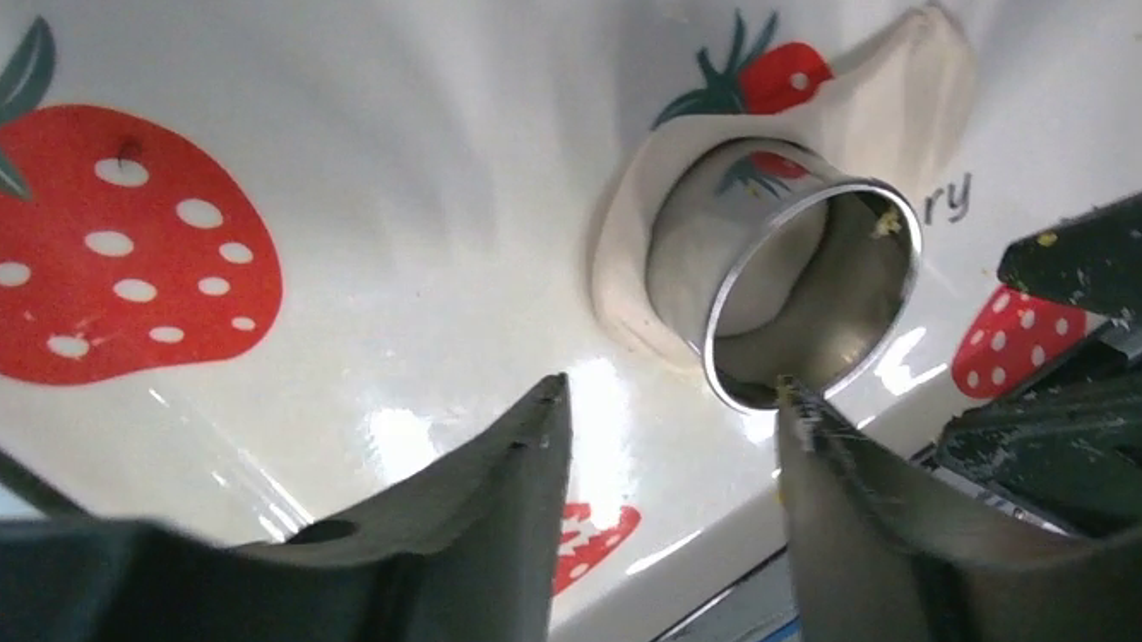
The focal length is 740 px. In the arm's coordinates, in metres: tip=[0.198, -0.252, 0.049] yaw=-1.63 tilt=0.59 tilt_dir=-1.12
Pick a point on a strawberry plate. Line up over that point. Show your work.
Strawberry plate: at (305, 110)
Spot straight below the gripper: (593, 301)
Offset right in the picture ~ -0.049 m
Offset up in the picture ~ 0.056 m
Picture right, in the arm's axes = (cos(yaw), sin(yaw)) = (cos(-1.63), sin(-1.63)) = (-0.059, -0.998)
Picture up, in the arm's axes = (-sin(yaw), cos(yaw)) = (0.998, -0.059)
Move = offset right * picture right + offset up * picture up = -0.049 * (-0.059, -0.998) + 0.056 * (0.998, -0.059) = (0.059, 0.046) m
Goal = tip + move = (0.198, -0.252) + (0.059, 0.046) = (0.257, -0.206) m
Length of the move = sqrt(0.059**2 + 0.046**2) = 0.075 m
Lined up before the move (within 0.02 m)? 0.075 >= 0.02, so no
